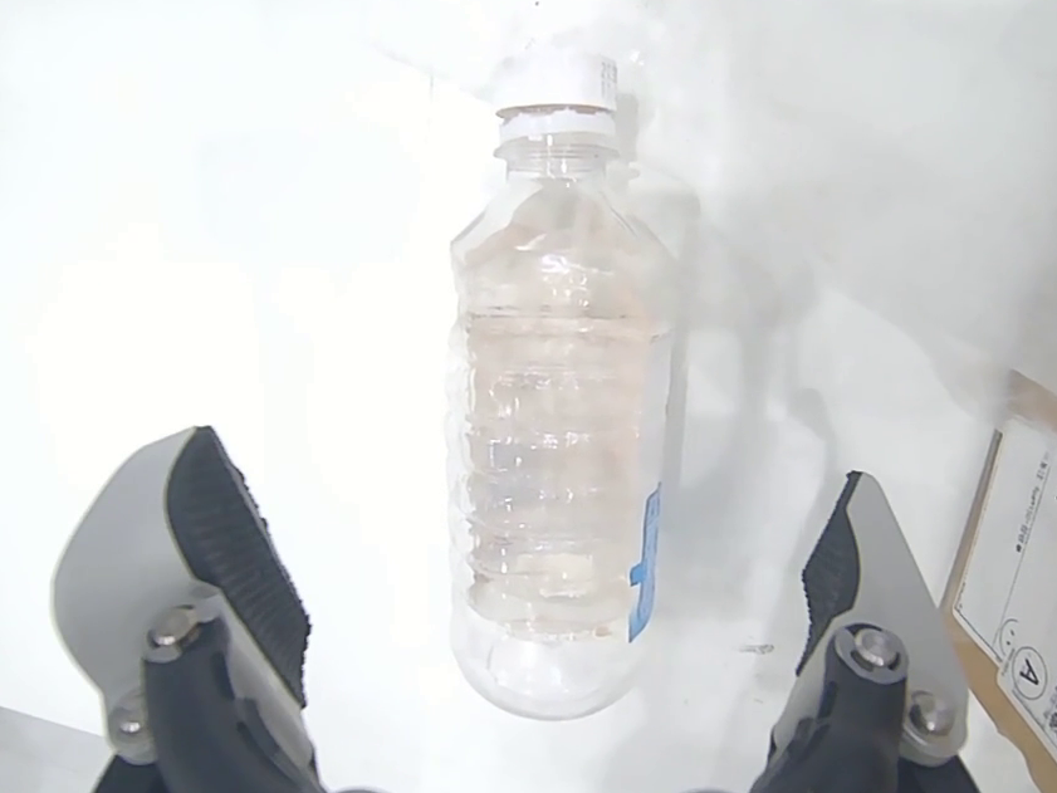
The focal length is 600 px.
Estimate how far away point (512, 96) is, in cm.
13.3
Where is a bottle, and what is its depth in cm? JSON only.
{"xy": [563, 334], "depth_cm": 14.2}
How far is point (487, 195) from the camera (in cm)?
18.8
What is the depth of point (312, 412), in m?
0.225
